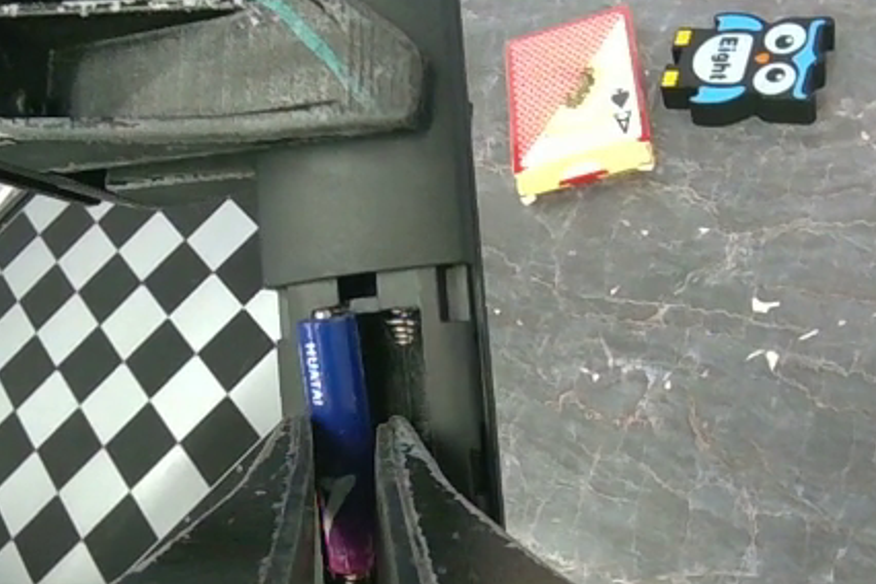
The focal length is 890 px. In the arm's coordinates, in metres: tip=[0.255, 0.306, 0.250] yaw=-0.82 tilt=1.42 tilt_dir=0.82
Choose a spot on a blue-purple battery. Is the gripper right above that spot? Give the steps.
Blue-purple battery: pixel (327, 336)
Spot straight below the gripper: (348, 433)
Gap right in the picture ≈ 0.003 m
Gap up in the picture ≈ 0.011 m
Picture right, in the arm's axes = (cos(yaw), sin(yaw)) = (cos(-0.82), sin(-0.82)) = (0.682, -0.731)
Picture up, in the arm's axes = (-sin(yaw), cos(yaw)) = (0.731, 0.682)
Move = gap right · picture right + gap up · picture up = 0.003 · (0.682, -0.731) + 0.011 · (0.731, 0.682) = (0.010, 0.005) m
New position = tip + move = (0.255, 0.306) + (0.010, 0.005) = (0.265, 0.311) m
Length of the move = √(0.010² + 0.005²) = 0.011 m
Lined up (within 0.02 m)? 0.011 < 0.02, so yes
